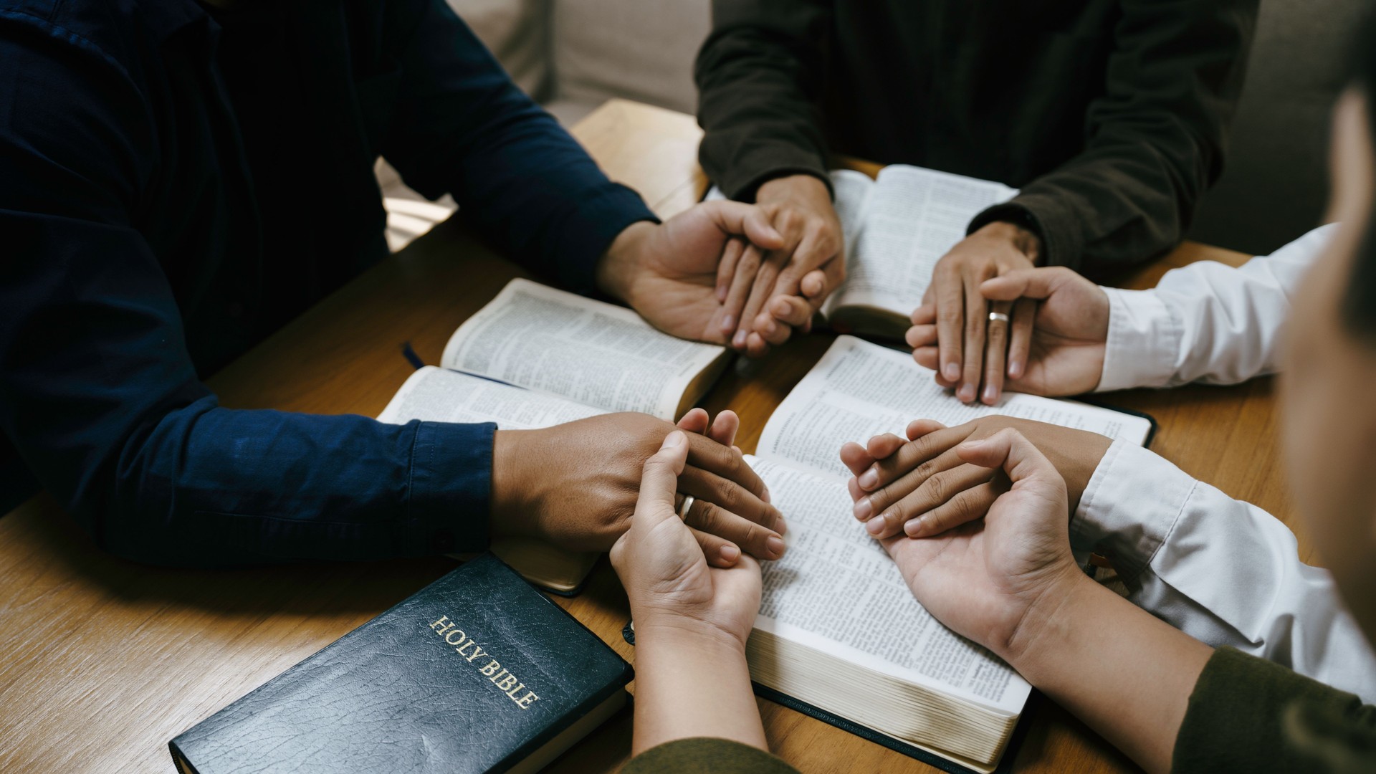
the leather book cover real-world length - 8.0 inches.
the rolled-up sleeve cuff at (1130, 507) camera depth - 21.0 inches.
